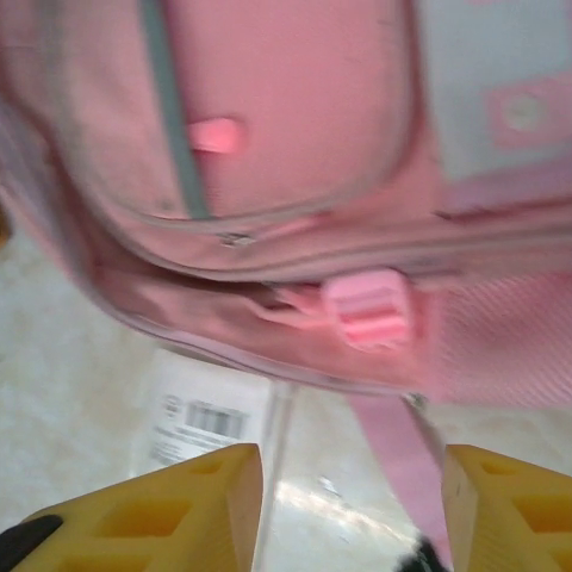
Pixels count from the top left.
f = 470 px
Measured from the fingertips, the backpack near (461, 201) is 11.2cm away.
